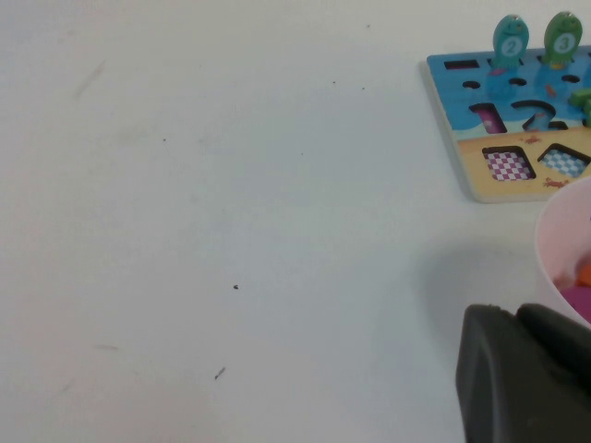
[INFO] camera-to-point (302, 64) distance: 529 mm.
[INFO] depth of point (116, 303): 339 mm.
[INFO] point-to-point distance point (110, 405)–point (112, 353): 32 mm.
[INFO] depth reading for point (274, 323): 323 mm.
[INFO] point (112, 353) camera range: 314 mm.
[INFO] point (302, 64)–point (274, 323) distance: 294 mm.
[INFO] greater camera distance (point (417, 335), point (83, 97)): Point (83, 97).
